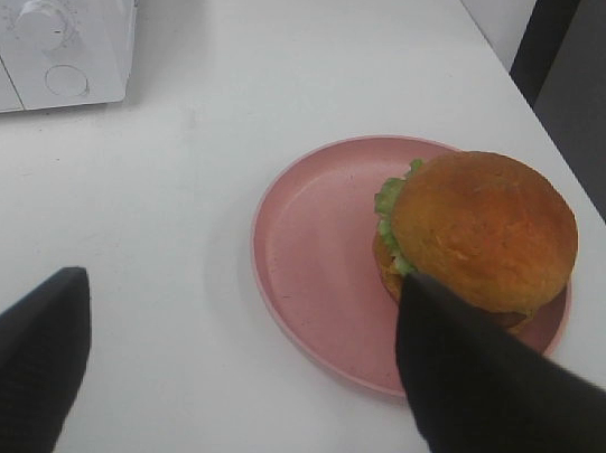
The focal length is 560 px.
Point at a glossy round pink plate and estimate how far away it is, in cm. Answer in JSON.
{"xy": [323, 291], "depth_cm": 39.2}
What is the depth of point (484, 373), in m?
0.085
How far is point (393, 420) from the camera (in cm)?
33.6
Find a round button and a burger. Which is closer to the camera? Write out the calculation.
Round button: pixel (66, 81), depth ≈ 49.5 cm
Burger: pixel (473, 218), depth ≈ 32.1 cm
Depths: 32.1 < 49.5
Answer: burger
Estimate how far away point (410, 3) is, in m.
0.622
